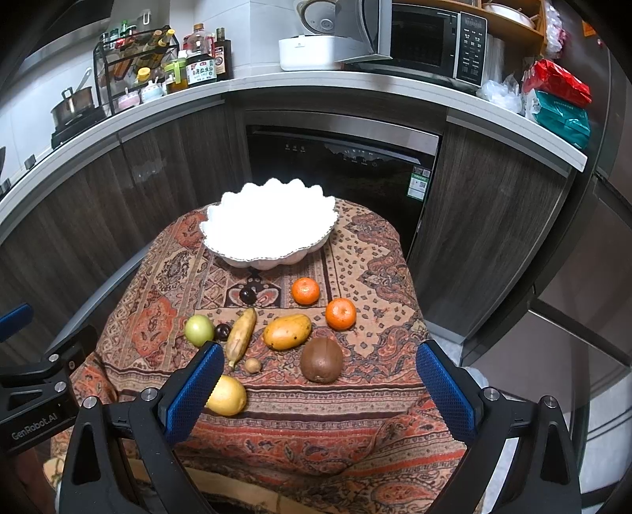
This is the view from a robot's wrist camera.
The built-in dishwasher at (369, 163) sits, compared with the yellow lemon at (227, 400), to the right in the photo.
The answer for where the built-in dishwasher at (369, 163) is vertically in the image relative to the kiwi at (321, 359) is up.
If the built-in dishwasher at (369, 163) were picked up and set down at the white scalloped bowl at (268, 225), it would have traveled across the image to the left.
